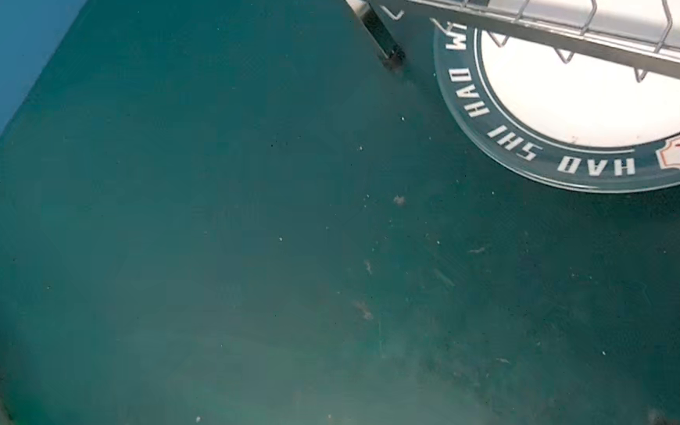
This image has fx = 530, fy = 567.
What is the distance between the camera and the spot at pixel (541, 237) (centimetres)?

It's about 25.9 centimetres away.

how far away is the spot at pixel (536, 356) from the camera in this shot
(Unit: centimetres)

The spot at pixel (536, 356) sits about 24.3 centimetres away.

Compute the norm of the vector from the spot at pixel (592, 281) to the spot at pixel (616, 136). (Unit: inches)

Roughly 2.6 inches.

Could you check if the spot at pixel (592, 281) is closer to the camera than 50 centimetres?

Yep.

